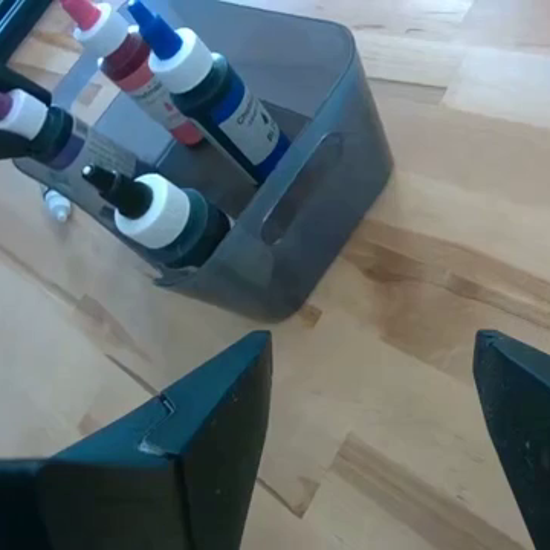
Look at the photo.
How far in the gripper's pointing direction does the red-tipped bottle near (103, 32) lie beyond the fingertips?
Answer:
0.201 metres
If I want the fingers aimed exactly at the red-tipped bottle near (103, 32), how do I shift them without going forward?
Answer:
0.139 metres left and 0.084 metres up
